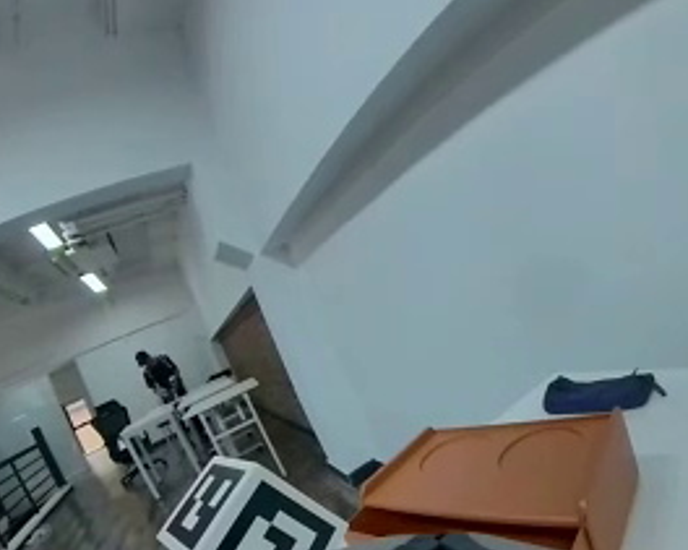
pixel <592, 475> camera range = 9.3 in
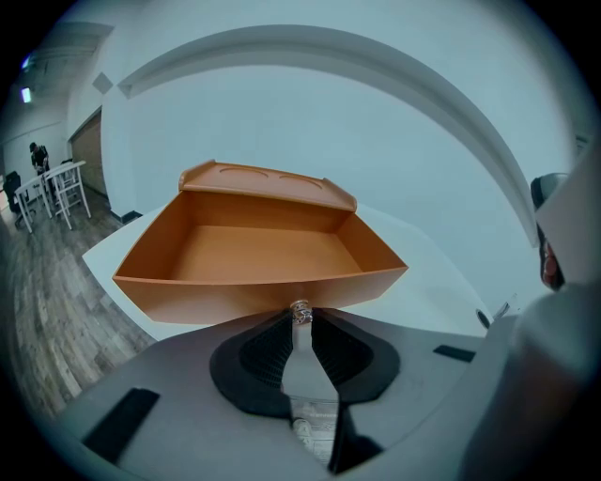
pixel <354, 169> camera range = 23.6 in
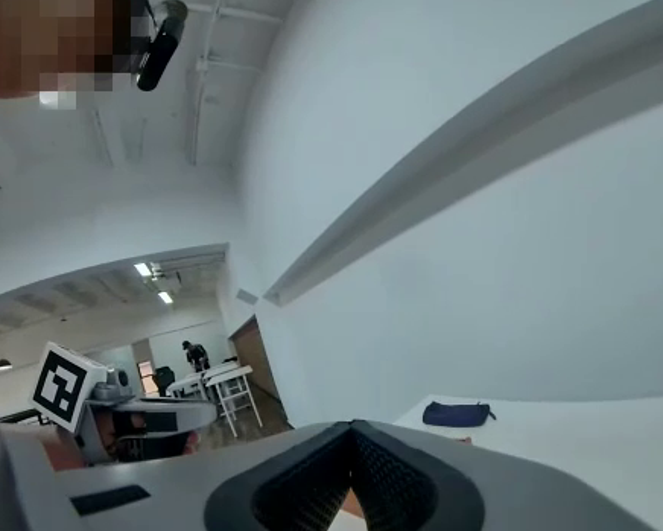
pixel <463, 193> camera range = 26.7 in
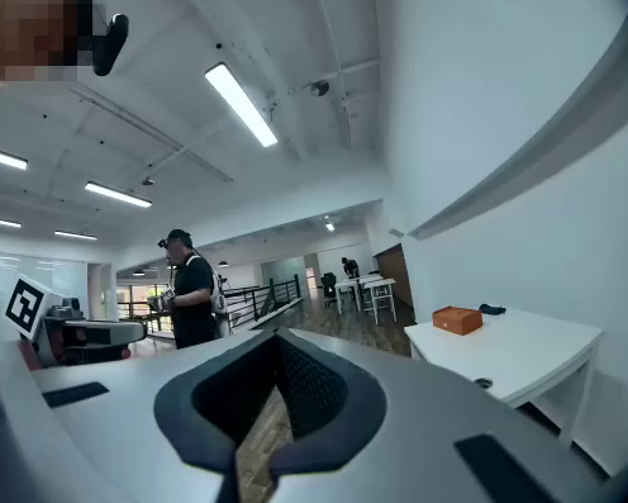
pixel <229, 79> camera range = 45.8 in
